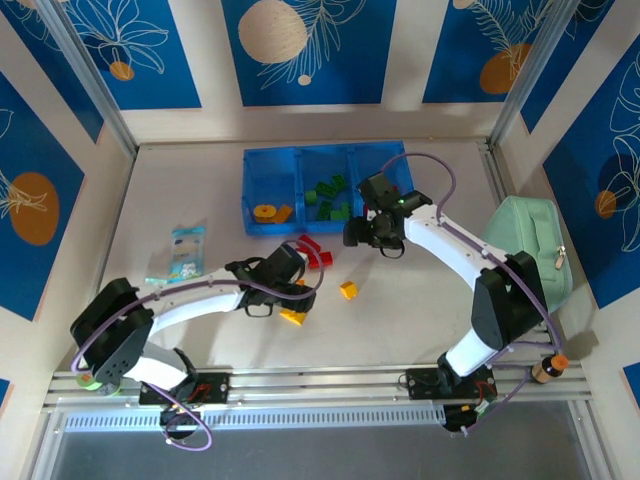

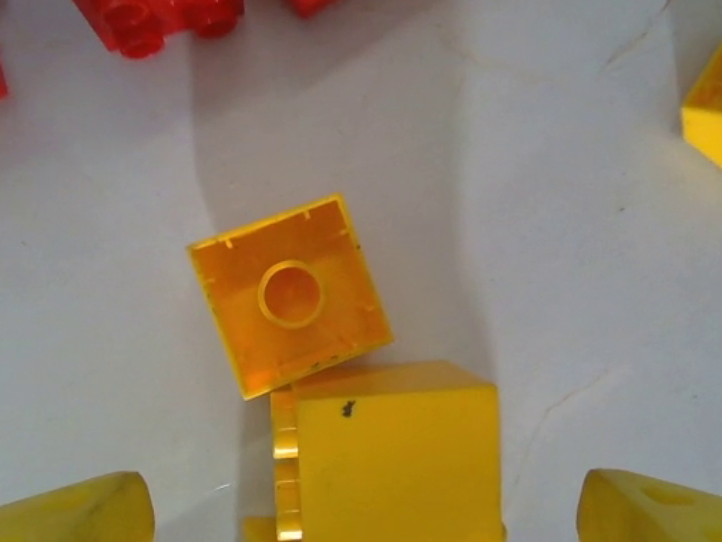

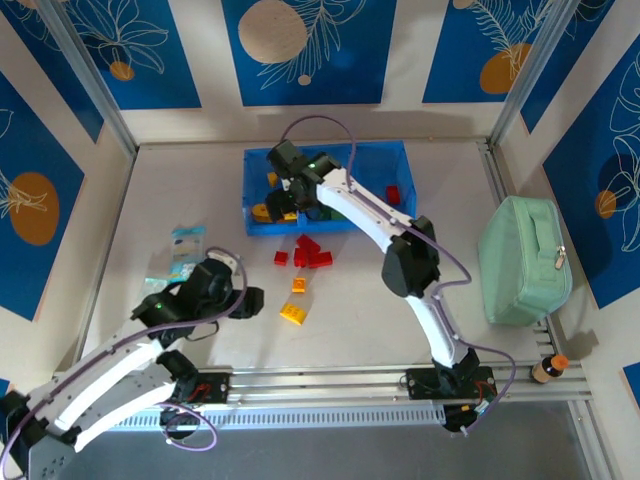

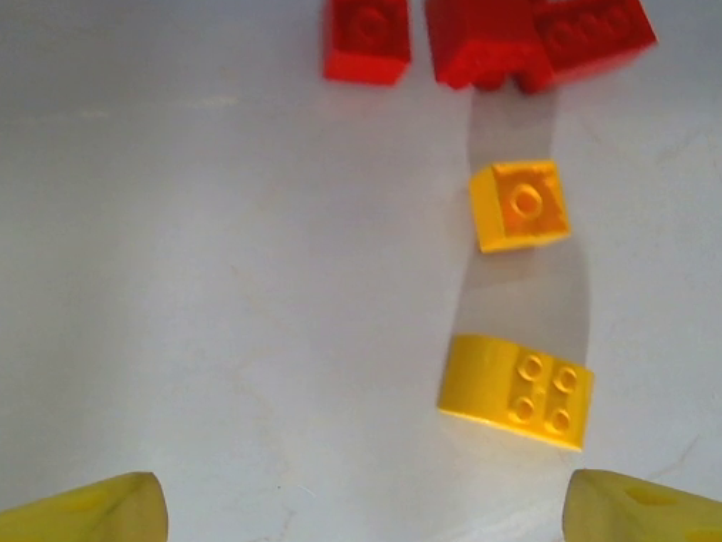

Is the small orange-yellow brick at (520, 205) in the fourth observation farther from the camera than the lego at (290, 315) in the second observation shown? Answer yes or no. yes
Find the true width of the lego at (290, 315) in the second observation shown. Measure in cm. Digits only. 3.1
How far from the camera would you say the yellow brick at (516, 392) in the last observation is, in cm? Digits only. 20.9
